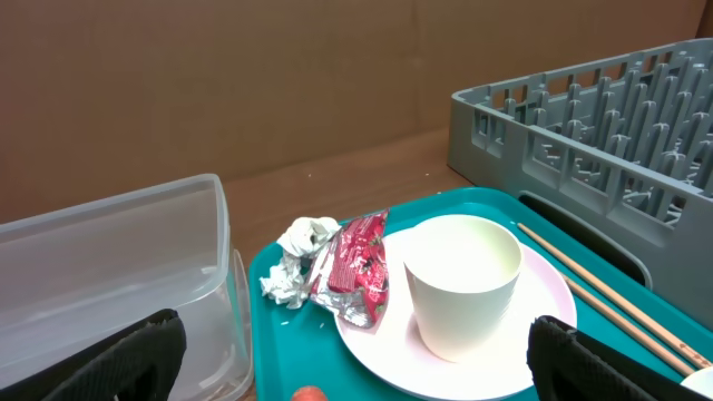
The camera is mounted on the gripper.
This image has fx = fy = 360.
**Move the jaws to point at the round white plate located at (387,345): how far each way?
a. right by 2.3 cm / up by 14.7 cm
b. right by 2.3 cm / down by 14.7 cm
c. left by 2.3 cm / up by 14.7 cm
d. left by 2.3 cm / down by 14.7 cm**
b

**With respect to the gripper, is the white napkin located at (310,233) located on the left or on the right?
a. right
b. left**
b

**Is the small white cup located at (464,257) positioned to the left or right of the gripper in this frame?
a. right
b. left**
a

**What's the along-axis gap between the gripper tips and the small white cup located at (464,257)?
a. 14.5 cm
b. 7.1 cm**
a

**Say whether the red shiny wrapper is less than 9 cm from the pincer tips.
a. No
b. Yes**
a

